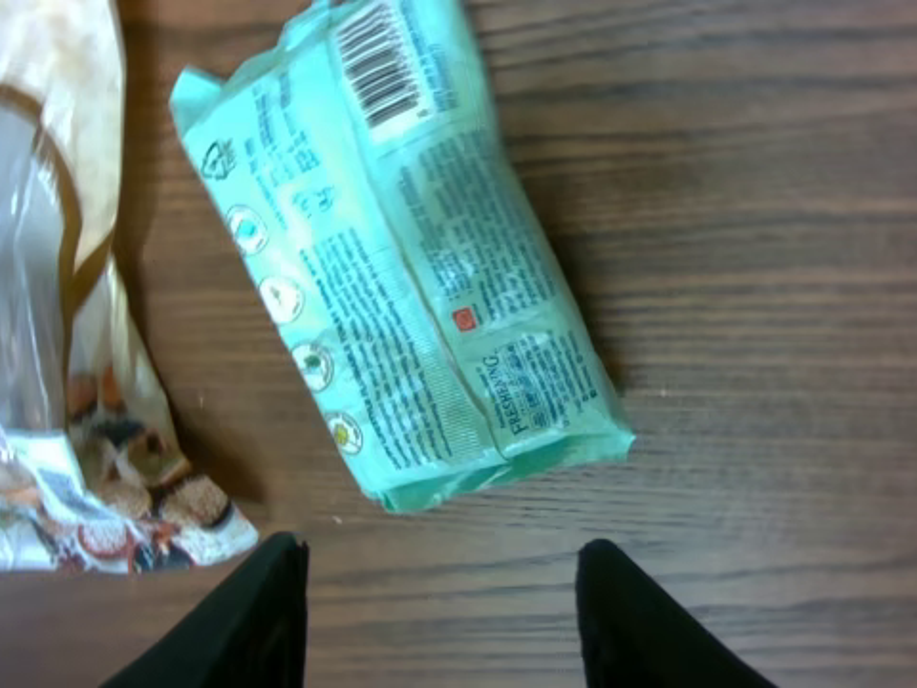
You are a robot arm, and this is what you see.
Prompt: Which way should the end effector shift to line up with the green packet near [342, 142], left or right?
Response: Left.

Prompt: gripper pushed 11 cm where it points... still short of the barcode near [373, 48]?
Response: Nope.

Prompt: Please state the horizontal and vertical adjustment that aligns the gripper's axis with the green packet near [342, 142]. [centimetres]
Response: Left by 2.6 cm; up by 5.4 cm.

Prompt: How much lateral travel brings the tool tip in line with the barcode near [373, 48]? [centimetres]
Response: Left by 1.8 cm.

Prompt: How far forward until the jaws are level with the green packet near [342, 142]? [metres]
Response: Approximately 0.072 m.

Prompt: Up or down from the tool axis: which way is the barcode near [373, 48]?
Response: Up.

